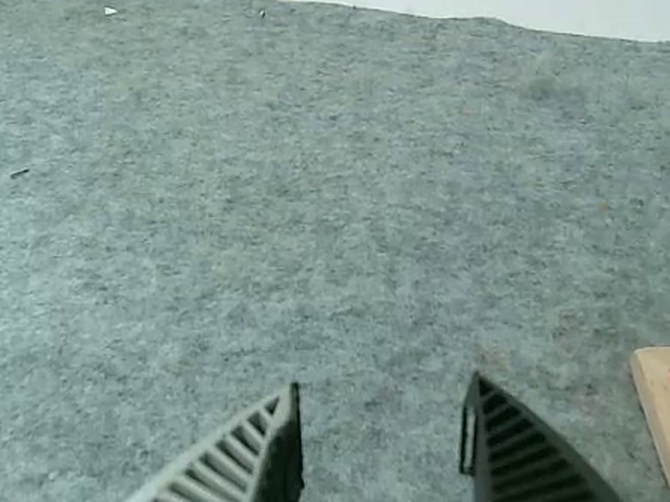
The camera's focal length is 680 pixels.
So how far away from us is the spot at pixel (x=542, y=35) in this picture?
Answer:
41.2 cm
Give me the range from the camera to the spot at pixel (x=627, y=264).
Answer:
27.0 cm
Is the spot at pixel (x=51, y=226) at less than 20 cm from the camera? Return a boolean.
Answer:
False
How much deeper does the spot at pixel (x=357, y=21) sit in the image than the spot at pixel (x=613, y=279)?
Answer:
17.2 cm
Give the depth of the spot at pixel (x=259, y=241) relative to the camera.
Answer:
29.4 cm
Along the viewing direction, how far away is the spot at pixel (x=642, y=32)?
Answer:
41.1 cm
